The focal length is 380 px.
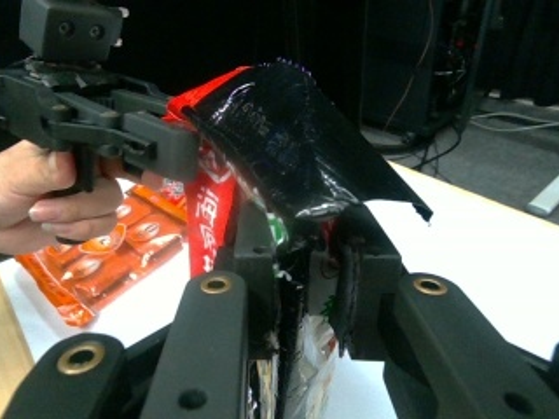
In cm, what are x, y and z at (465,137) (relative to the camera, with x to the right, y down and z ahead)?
(88.6, -34.6, 184.5)

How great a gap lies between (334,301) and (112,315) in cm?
37.2

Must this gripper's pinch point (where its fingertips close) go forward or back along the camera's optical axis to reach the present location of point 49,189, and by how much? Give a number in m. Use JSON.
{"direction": "forward", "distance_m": 0.103}

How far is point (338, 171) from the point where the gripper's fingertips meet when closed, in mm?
32

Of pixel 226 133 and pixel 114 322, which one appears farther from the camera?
pixel 114 322

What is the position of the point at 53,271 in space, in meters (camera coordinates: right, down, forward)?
(-0.265, 0.073, 0.431)

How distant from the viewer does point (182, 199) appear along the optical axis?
532mm

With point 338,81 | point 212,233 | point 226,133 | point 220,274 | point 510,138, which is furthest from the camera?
point 510,138

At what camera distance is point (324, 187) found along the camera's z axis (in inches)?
3.28

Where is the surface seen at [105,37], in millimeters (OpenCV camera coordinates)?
(-108, -107, 231)

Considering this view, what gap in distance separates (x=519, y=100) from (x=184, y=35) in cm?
174.9

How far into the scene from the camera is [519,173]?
1.580 meters

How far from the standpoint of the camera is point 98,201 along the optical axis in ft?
0.776

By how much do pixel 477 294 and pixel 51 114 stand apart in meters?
0.386

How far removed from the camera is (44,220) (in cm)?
22.3

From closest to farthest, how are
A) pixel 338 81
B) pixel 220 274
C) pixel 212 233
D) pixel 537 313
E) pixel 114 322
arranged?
pixel 220 274
pixel 212 233
pixel 537 313
pixel 114 322
pixel 338 81

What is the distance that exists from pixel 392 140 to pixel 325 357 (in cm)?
184.8

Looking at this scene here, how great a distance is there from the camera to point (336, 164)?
0.087 m

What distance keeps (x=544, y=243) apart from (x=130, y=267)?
460 mm

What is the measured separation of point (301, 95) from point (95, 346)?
0.263 ft

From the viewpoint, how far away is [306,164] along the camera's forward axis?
8.8cm

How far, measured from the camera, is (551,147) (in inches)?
66.97

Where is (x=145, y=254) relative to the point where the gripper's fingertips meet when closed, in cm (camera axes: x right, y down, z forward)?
(-16.2, 4.6, 33.0)

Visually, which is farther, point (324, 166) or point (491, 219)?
point (491, 219)

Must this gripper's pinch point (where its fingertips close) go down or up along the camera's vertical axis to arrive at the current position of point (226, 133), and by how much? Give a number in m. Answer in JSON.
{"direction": "up", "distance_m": 0.025}

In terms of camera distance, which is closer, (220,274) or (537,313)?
(220,274)

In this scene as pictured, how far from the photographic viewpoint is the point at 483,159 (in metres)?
1.686
